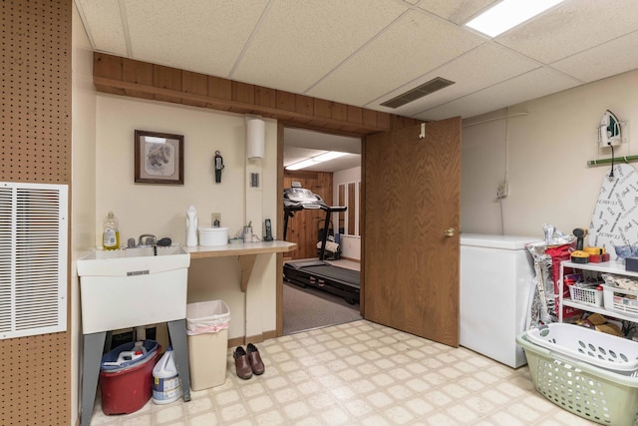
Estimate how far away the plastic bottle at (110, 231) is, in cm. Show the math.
Edges: (110, 211), (110, 250)
Physical size across the line of sight ≈ 27.0 cm
Size in pixels = 250 - 211 = 39 px
Focal length ≈ 300 px
Depth = focal length × physical size / size in pixels = 300 × 27.0 / 39 = 207.7 cm
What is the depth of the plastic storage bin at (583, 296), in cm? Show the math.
Edges: (569, 292), (602, 298)
Physical size across the line of sight ≈ 24.4 cm
Size in pixels = √((602 - 569)² + (298 - 292)²) = 34 px
Depth = focal length × physical size / size in pixels = 300 × 24.4 / 34 = 215.3 cm
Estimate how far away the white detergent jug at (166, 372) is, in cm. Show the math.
Edges: (168, 348), (168, 403)
Physical size across the line of sight ≈ 34.6 cm
Size in pixels = 403 - 348 = 55 px
Depth = focal length × physical size / size in pixels = 300 × 34.6 / 55 = 188.7 cm
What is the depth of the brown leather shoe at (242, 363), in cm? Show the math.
Edges: (237, 346), (246, 380)
Physical size across the line of sight ≈ 25.8 cm
Size in pixels = √((246 - 237)² + (380 - 346)²) = 35 px
Depth = focal length × physical size / size in pixels = 300 × 25.8 / 35 = 221.1 cm
